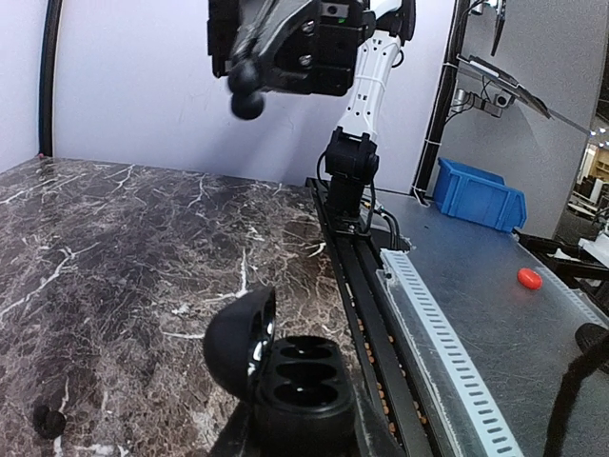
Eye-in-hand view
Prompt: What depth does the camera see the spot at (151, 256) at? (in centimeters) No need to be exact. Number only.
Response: 37

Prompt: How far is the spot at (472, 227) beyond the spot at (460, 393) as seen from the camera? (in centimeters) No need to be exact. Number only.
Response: 44

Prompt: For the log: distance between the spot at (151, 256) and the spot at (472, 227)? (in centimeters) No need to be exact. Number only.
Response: 67

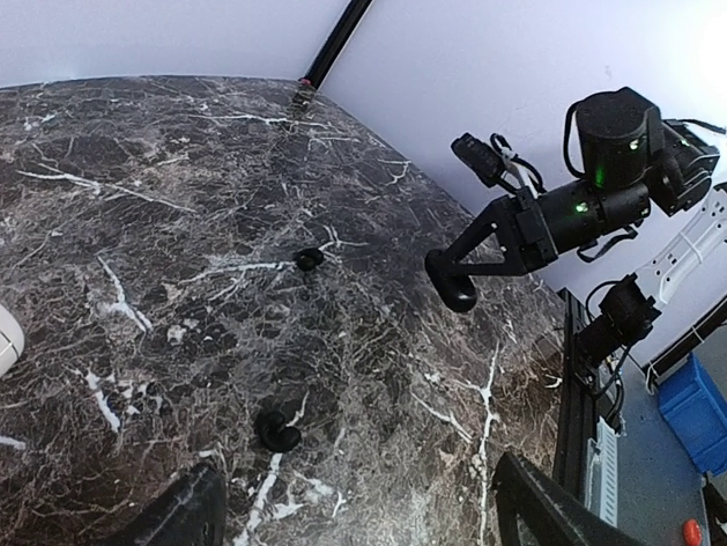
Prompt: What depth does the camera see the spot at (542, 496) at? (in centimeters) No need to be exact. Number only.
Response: 7

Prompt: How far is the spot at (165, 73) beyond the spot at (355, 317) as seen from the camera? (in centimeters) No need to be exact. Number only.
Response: 17

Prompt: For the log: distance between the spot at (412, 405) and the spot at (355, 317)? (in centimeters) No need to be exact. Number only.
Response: 9

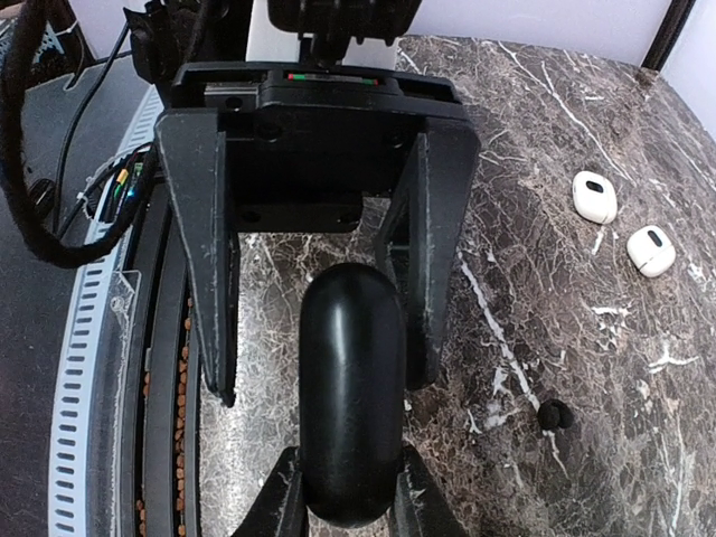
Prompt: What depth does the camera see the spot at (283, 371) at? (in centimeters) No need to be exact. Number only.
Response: 24

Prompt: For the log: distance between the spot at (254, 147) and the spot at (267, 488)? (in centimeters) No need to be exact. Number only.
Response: 10

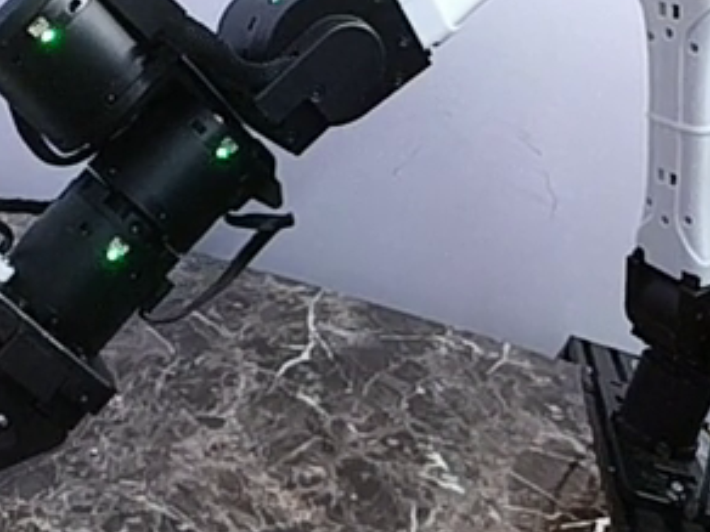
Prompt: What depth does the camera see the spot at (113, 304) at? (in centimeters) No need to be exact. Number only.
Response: 32

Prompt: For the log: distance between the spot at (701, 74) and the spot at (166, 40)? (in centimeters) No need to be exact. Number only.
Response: 29

